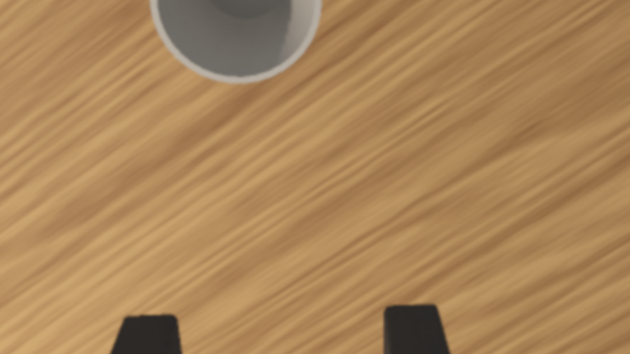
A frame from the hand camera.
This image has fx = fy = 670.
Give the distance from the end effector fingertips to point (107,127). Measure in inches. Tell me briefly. 10.6 in, roughly.
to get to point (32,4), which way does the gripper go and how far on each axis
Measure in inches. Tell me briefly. Head 5.7 in to the left, 1.0 in up and 9.5 in forward.
